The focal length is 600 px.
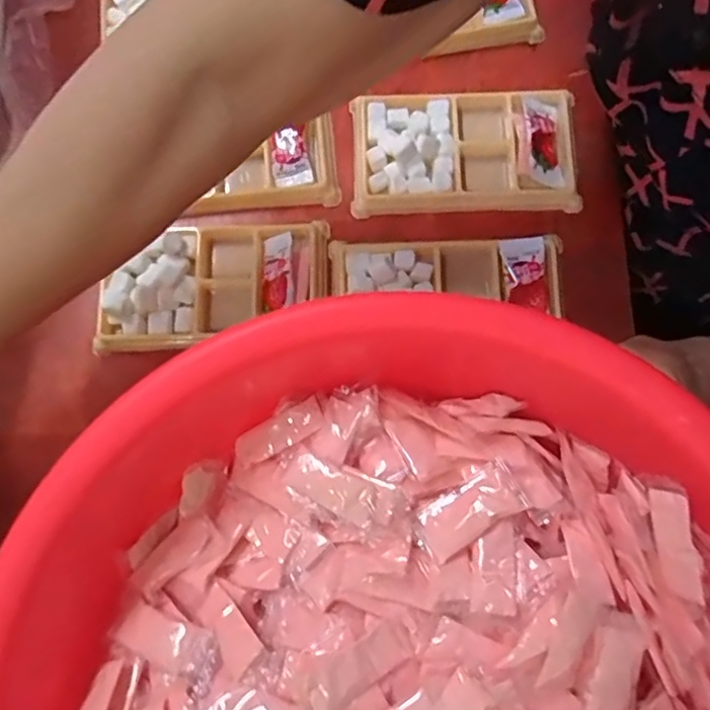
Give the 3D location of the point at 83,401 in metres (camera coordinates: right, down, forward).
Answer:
(-0.162, 0.028, 0.360)

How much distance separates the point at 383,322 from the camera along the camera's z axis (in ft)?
0.781

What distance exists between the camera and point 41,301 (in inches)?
10.42

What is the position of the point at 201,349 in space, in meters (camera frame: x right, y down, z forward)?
(-0.061, -0.002, 0.239)

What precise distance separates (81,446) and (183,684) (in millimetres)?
112

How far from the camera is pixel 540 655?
9.41 inches

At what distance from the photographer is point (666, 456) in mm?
237

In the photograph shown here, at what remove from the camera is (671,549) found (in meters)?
0.249

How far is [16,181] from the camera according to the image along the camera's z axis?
24.0cm

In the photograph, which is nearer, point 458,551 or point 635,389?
point 635,389

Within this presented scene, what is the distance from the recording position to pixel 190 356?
0.239 meters

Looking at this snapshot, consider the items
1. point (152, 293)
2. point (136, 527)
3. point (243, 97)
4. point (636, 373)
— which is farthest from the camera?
point (152, 293)

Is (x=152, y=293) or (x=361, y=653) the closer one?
(x=361, y=653)

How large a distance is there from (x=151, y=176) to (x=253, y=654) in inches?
8.11

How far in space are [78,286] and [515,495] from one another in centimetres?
21.7

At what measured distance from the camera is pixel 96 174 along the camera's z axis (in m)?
0.246

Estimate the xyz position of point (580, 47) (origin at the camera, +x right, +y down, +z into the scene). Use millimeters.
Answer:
(147, -200, 389)

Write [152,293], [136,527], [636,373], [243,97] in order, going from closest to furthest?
[636,373], [243,97], [136,527], [152,293]

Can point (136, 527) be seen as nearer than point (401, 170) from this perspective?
Yes

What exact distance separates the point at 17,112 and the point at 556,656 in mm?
417

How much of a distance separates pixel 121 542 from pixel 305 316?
0.435 ft

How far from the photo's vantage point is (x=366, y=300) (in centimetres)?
23.8

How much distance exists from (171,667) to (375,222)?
0.858 ft
